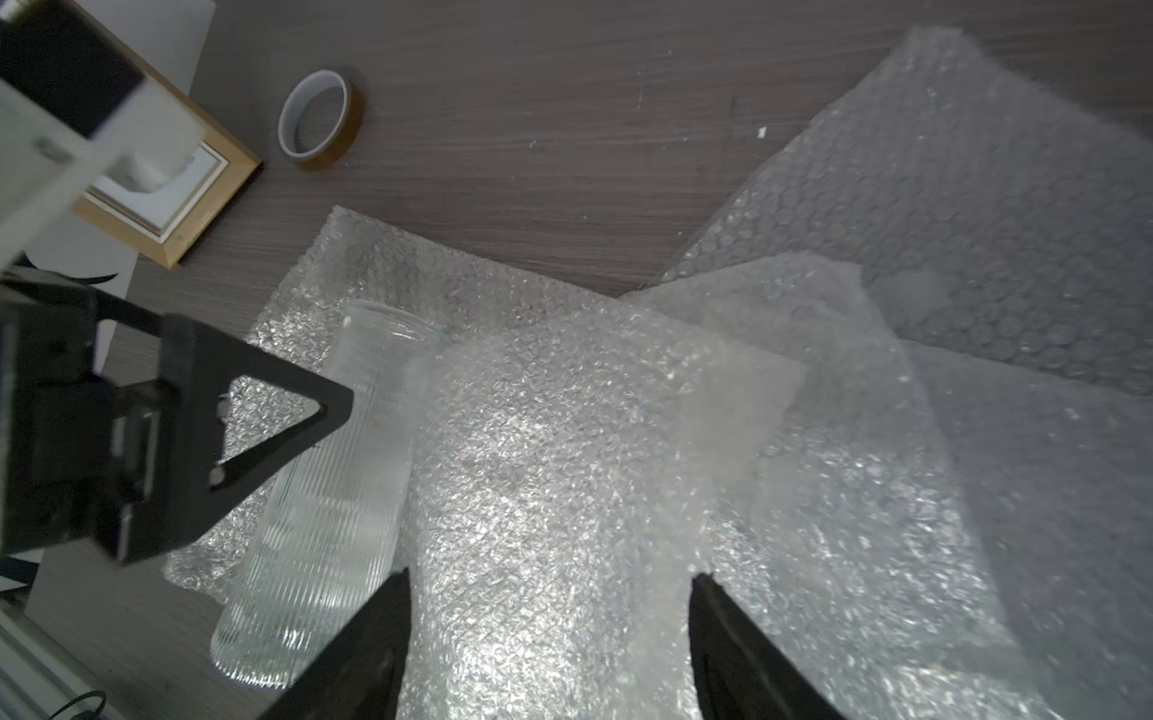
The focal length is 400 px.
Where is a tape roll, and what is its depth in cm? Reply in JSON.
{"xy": [314, 158], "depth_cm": 36.8}
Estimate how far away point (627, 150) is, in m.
0.28
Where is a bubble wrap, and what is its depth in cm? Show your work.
Pixel: (950, 178)
Opposite edges: (906, 338), (977, 47)
Size in the image = sqrt((977 - 906)^2 + (338 - 47)^2) = 300 px
Actual size ≈ 15.6 cm
Distance = focal length * actual size / size in the image = 400 * 15.6 / 300 = 20.8 cm
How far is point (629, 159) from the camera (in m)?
0.28
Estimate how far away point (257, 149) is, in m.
0.42
